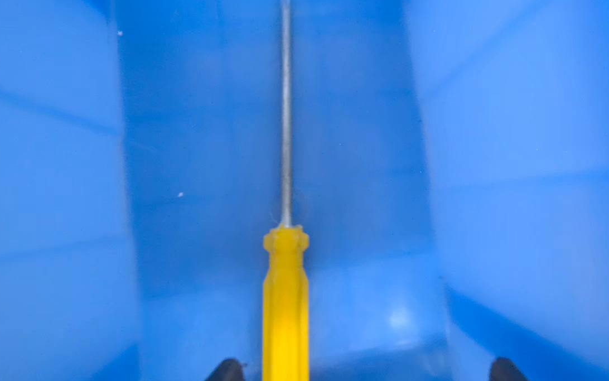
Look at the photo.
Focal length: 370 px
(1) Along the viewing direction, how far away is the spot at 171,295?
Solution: 166 millimeters
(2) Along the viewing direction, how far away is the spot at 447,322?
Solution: 161 millimeters
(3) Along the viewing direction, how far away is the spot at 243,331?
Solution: 166 millimeters
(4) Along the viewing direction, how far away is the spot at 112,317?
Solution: 150 millimeters
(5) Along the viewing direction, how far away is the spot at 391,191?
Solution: 163 millimeters
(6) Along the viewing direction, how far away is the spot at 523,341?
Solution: 103 millimeters
